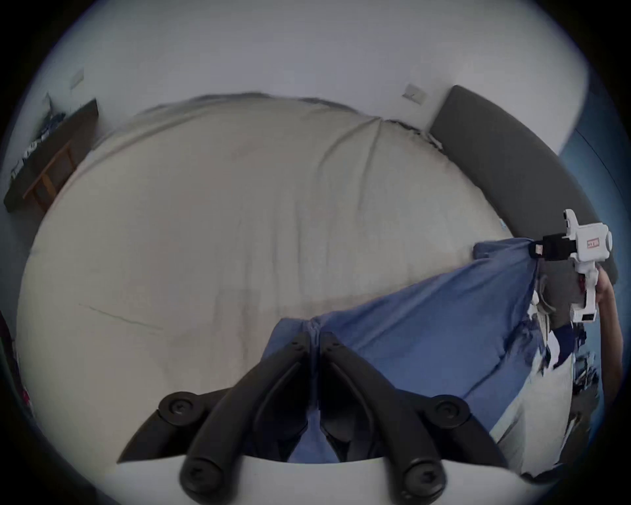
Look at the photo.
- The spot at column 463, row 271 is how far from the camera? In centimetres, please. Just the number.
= 29.9
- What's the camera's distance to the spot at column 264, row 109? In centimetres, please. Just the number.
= 59.4
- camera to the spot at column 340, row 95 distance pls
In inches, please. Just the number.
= 32.2
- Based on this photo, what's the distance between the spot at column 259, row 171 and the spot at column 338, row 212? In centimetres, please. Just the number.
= 18.5
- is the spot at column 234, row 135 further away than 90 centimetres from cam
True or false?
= false
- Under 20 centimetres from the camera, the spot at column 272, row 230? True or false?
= false
